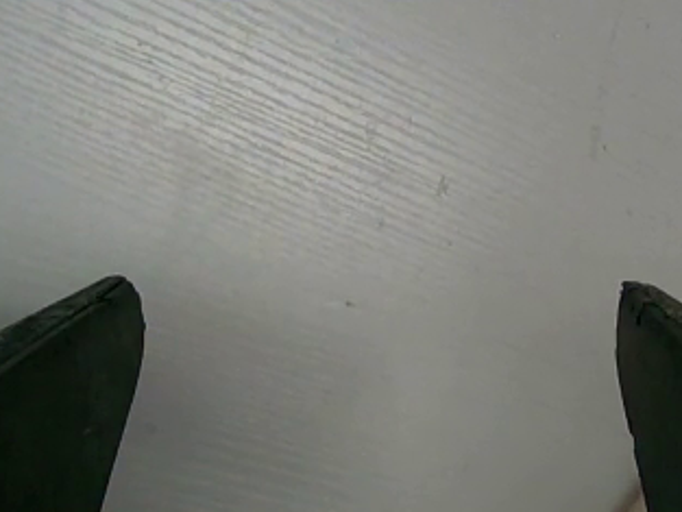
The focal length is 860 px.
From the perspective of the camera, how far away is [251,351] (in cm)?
28.2

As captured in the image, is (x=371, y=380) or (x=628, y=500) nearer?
(x=371, y=380)

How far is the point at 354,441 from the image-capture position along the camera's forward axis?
0.965 ft

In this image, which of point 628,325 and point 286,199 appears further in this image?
point 286,199

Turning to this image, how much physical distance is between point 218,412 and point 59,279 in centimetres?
6.5

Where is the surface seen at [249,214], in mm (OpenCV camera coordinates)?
(-29, -14, 278)

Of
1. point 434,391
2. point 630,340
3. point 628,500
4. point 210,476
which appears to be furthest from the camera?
point 628,500

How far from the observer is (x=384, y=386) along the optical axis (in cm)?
29.6

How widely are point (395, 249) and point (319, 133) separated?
4.7 cm

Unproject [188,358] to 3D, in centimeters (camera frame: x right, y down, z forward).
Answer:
(-4.7, 3.2, 27.6)

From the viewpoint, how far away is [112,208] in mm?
266

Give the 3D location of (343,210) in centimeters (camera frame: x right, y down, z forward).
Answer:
(0.1, -1.5, 28.7)

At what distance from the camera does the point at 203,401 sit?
0.914ft

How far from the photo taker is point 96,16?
0.260 metres

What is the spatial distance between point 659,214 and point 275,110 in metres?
0.155

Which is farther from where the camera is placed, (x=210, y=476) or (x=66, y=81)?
(x=210, y=476)

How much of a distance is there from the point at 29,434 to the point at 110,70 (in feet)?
0.569

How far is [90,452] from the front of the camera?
0.431 feet

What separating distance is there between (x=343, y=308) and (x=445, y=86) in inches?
3.33

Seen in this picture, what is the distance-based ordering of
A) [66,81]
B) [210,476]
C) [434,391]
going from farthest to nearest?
[434,391], [210,476], [66,81]

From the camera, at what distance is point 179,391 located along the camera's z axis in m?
0.276

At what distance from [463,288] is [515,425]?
5.5cm

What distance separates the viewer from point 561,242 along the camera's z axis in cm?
31.2
